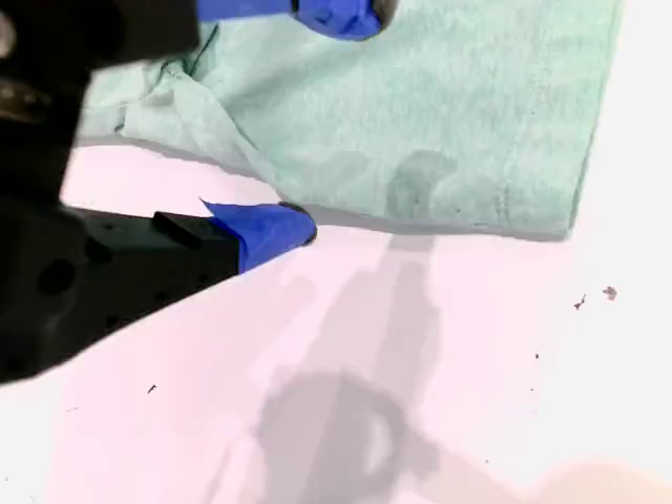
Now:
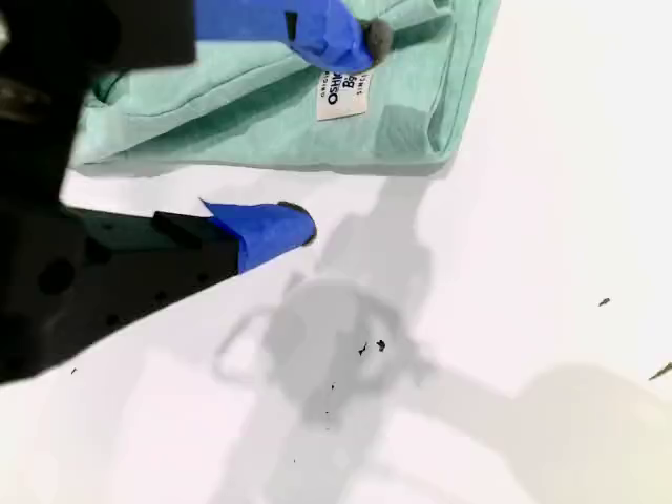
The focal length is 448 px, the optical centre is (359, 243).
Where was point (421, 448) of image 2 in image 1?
out of view
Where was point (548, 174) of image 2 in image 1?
out of view
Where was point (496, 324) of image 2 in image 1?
out of view
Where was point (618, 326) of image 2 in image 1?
out of view
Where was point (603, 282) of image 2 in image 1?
out of view
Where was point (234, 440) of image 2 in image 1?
[380, 455]
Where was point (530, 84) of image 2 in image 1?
out of view
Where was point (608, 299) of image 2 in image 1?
out of view
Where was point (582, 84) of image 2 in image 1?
out of view
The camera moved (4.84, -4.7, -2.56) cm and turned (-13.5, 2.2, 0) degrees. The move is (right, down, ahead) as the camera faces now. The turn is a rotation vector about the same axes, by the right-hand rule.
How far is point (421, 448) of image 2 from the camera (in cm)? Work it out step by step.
In image 1: out of view, so can't triangulate
Depth by eye ≈ 13.4 cm
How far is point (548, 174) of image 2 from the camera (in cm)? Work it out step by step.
In image 1: out of view, so can't triangulate
Depth by eye ≈ 11.9 cm
